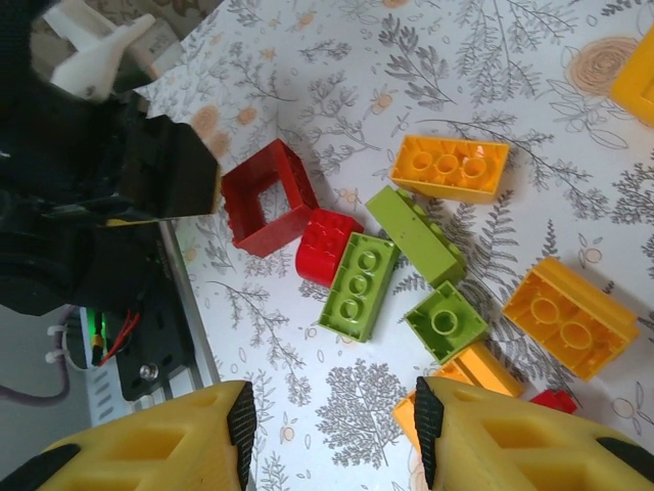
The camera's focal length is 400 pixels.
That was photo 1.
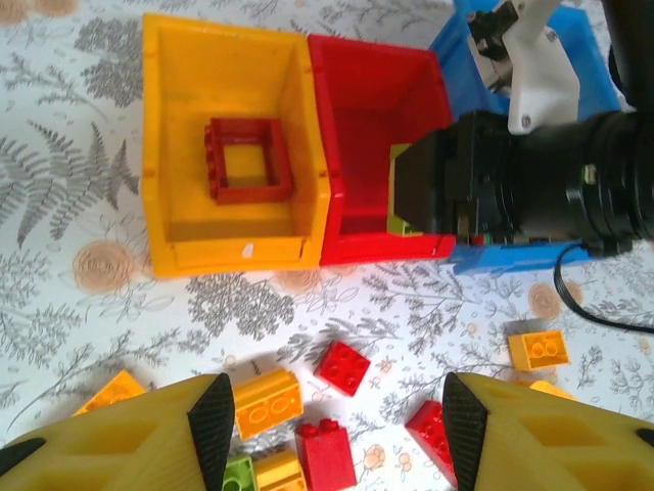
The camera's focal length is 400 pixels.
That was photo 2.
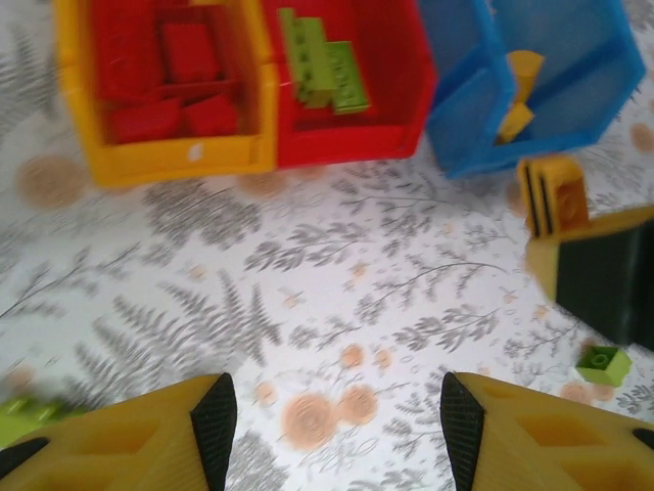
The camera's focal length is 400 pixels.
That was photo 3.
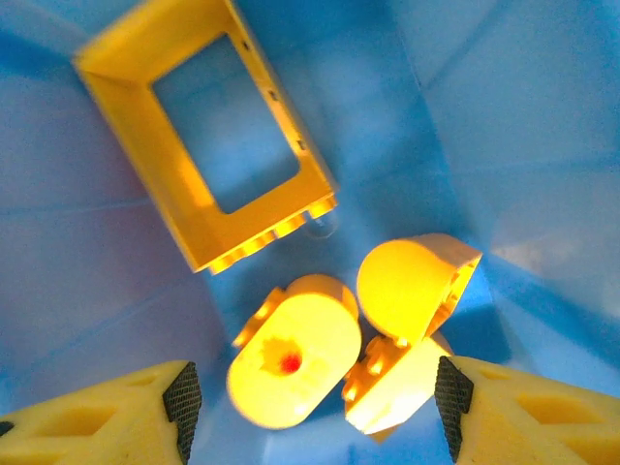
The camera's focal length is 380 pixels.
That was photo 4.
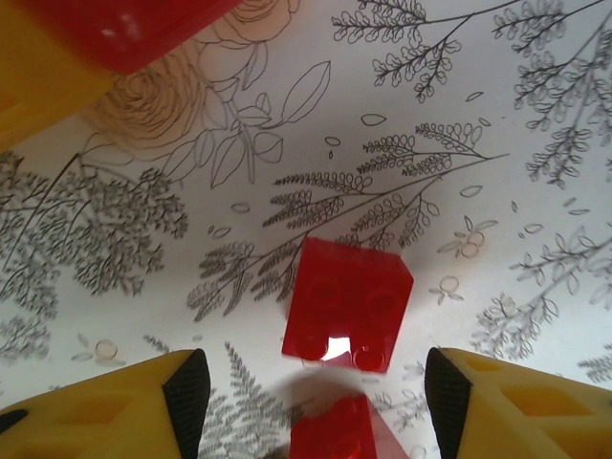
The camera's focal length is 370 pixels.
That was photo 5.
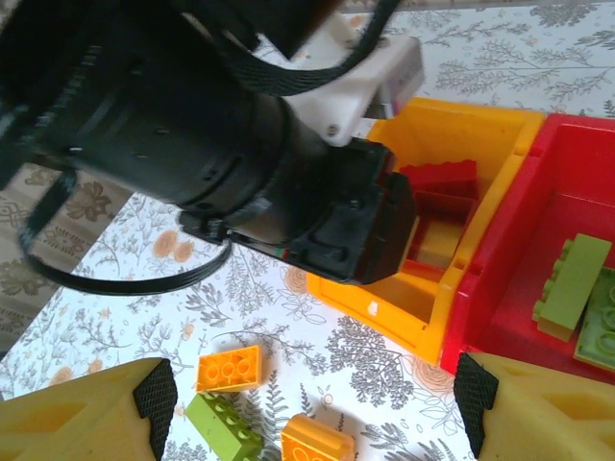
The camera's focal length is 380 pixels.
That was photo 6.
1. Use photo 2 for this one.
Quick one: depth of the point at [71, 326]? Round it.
Roughly 27 cm from the viewpoint.
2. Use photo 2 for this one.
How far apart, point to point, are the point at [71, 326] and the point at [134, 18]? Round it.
Somewhere around 28 cm.
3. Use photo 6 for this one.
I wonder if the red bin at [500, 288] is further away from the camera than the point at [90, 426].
Yes
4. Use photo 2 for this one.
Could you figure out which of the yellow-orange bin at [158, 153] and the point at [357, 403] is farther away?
The point at [357, 403] is more distant.
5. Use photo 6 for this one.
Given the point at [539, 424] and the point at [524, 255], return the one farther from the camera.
The point at [524, 255].
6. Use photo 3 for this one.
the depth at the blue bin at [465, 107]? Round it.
Approximately 31 cm.
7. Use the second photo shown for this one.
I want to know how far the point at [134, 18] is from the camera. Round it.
It's 36 cm away.
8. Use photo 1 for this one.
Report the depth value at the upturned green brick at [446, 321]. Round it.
About 21 cm.
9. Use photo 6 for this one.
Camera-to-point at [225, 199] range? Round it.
13 cm or so.
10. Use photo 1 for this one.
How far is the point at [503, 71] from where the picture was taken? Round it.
The point at [503, 71] sits about 26 cm away.
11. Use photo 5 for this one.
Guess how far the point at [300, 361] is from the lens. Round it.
Roughly 13 cm from the viewpoint.
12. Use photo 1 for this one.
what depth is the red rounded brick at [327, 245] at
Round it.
26 cm from the camera.
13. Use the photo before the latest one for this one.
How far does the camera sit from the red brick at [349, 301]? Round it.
It's roughly 10 cm from the lens.
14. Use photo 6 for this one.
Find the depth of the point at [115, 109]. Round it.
Approximately 9 cm.
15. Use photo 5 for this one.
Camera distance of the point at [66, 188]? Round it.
The point at [66, 188] sits about 12 cm away.
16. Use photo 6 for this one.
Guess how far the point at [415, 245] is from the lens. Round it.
It's roughly 33 cm from the lens.
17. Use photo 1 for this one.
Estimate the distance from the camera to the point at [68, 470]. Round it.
I'd say 6 cm.
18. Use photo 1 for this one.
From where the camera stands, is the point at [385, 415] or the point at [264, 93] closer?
That would be the point at [385, 415].
